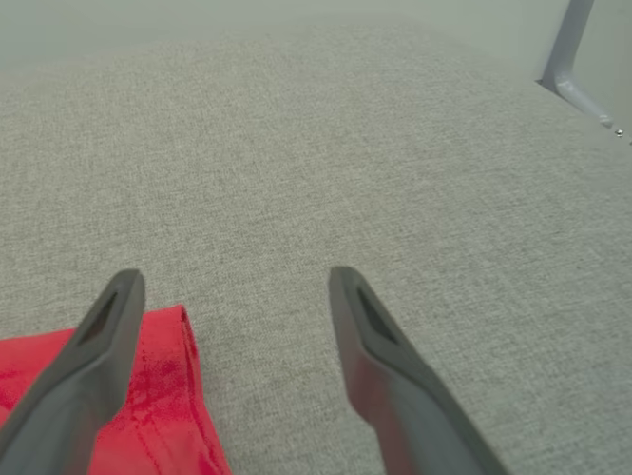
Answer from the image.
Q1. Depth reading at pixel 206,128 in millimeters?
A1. About 257 mm from the camera.

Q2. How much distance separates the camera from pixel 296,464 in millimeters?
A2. Looks like 139 mm.

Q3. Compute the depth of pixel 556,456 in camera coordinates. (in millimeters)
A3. Its depth is about 151 mm.

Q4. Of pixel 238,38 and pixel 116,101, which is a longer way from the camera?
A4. That would be pixel 238,38.

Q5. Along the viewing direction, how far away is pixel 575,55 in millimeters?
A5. The camera is 936 mm from pixel 575,55.

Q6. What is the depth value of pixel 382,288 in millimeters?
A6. Close to 188 mm.

